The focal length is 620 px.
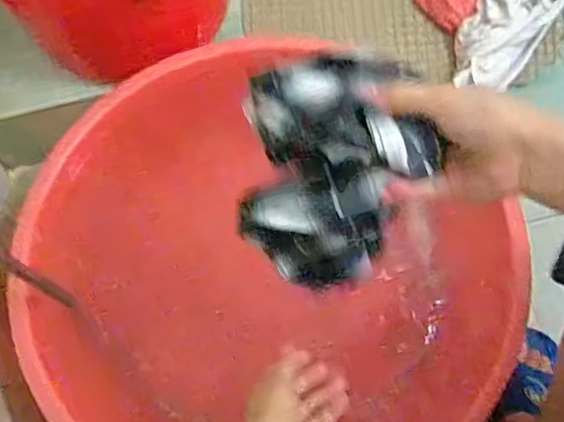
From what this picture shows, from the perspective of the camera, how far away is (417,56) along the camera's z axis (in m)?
0.86

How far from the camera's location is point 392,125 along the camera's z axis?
15.14 inches

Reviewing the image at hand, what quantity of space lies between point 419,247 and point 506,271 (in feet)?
0.32

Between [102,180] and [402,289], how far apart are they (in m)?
0.37

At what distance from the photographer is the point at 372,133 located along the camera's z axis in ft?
1.26

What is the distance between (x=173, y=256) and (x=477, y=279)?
349 millimetres

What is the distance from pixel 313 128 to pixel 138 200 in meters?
0.40

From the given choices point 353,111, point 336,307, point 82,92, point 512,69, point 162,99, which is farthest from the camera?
point 82,92

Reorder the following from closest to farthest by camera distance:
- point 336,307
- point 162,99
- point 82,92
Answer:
1. point 336,307
2. point 162,99
3. point 82,92

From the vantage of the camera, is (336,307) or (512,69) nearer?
(336,307)

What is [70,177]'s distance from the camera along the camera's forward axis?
75.2 centimetres

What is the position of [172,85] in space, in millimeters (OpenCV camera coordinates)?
(-125, -144, 766)

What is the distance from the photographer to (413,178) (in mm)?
394

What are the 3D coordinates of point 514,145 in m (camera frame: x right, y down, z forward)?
(0.136, -0.038, 0.357)

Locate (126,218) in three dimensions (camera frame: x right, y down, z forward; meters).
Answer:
(-0.177, 0.011, 0.744)

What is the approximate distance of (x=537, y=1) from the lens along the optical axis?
83.5 cm

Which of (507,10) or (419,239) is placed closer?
(419,239)

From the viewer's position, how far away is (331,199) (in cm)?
39.6

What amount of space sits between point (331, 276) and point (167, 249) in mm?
347

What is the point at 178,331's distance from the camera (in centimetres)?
72.2

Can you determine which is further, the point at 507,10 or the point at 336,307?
the point at 507,10

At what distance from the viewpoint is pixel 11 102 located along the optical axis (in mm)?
977

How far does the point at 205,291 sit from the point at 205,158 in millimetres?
155
